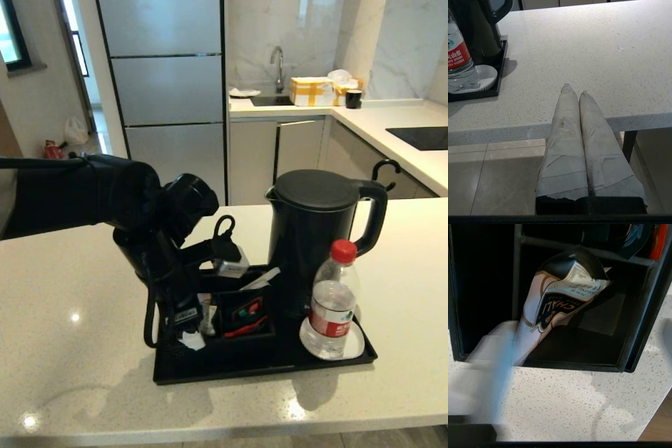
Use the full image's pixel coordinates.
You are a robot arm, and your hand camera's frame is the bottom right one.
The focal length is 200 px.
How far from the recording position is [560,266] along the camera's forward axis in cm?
11.2

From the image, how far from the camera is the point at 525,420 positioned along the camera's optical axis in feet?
0.965

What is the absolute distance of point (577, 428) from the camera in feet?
0.944

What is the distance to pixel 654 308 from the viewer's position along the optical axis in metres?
0.185

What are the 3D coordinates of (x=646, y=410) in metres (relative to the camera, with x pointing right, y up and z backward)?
(0.112, -0.096, -0.253)

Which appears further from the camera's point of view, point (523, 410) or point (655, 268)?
point (523, 410)

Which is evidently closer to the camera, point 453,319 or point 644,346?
point 453,319

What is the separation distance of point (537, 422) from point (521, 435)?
42mm

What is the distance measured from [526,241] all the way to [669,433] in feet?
5.405

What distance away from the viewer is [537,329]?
13.7 centimetres

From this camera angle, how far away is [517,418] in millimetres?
293

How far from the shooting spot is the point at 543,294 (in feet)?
0.402

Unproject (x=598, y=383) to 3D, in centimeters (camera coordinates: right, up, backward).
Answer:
(4.8, -5.9, -24.8)

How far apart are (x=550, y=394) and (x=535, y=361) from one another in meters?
0.129

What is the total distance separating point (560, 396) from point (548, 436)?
83 millimetres

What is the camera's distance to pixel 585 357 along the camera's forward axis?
0.522 feet

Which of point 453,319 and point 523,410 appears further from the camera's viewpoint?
point 523,410
